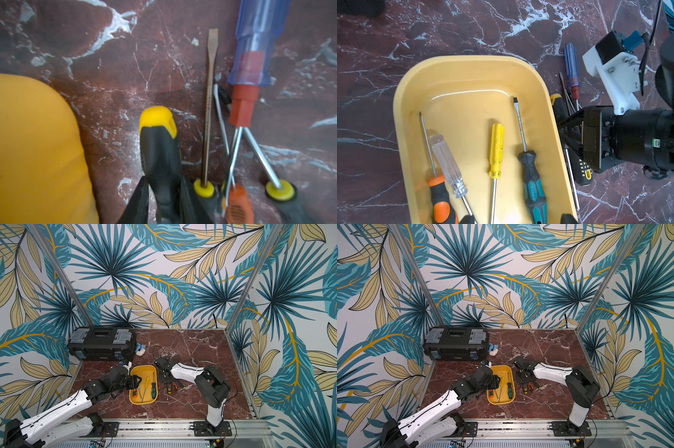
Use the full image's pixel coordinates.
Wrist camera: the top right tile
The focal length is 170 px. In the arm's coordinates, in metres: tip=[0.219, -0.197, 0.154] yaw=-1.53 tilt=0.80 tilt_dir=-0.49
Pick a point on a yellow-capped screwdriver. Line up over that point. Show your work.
Yellow-capped screwdriver: at (555, 99)
Going straight down, the gripper lands at: (467, 188)
Offset right in the image ≈ 0.139 m
Offset up in the image ≈ 0.127 m
Image right, in the arm's axes = (cos(yaw), sin(yaw)) = (cos(-1.53), sin(-1.53)) = (0.041, -0.999)
Image up, in the arm's axes = (-sin(yaw), cos(yaw)) = (0.999, 0.041)
Move = offset right · image right + offset up · image up = 0.139 · (0.041, -0.999) + 0.127 · (0.999, 0.041) = (0.133, -0.134) m
Target = tip + move = (0.219, -0.197) + (0.133, -0.134) = (0.352, -0.331) m
Distance to move = √(0.133² + (-0.134)²) = 0.189 m
Lined up already (within 0.02 m)? 0.189 ≥ 0.02, so no
